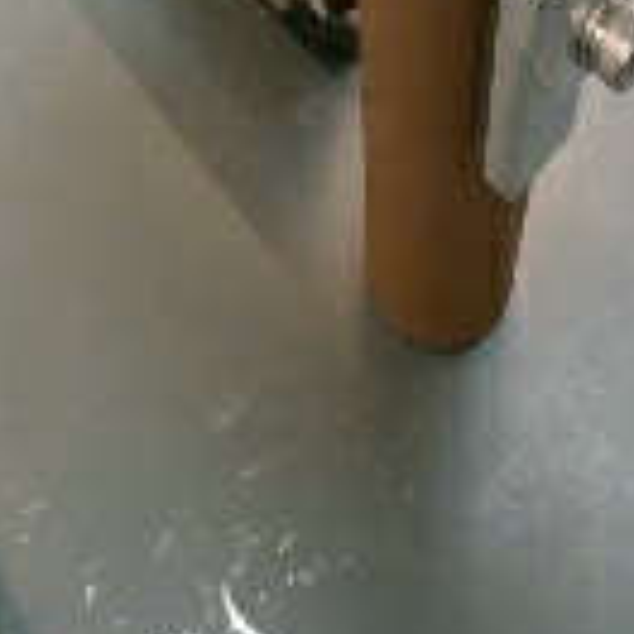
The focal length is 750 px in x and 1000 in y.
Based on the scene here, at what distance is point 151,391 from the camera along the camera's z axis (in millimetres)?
196

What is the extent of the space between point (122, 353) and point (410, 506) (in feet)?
0.260

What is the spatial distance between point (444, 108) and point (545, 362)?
75 millimetres

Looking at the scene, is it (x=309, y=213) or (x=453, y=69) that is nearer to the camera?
(x=453, y=69)

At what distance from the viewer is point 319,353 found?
0.644 feet

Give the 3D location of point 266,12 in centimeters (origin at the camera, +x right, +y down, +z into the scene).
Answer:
(-1.6, -7.4, 24.0)

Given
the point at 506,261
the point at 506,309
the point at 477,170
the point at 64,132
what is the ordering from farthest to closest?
the point at 64,132 → the point at 506,309 → the point at 506,261 → the point at 477,170

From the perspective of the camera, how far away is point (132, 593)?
0.587 feet

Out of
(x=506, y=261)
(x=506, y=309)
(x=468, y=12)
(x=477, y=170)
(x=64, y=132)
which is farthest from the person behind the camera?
(x=64, y=132)

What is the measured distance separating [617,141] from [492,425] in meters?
0.080

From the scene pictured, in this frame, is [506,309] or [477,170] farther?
[506,309]

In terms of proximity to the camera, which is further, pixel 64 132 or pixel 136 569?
pixel 64 132

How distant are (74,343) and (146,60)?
74mm

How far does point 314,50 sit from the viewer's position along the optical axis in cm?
23.4

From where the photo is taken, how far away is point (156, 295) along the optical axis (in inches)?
8.11

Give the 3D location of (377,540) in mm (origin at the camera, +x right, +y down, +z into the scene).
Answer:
(14, 39, 179)

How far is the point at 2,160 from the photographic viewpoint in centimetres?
22.6

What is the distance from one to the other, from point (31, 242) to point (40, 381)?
0.108ft

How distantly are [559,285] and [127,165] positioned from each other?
4.94 inches

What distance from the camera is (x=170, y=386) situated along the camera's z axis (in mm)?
196

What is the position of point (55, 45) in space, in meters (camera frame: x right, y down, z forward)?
(-0.083, -0.065, 0.241)

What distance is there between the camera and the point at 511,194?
5.32 inches

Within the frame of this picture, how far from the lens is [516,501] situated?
0.586 ft
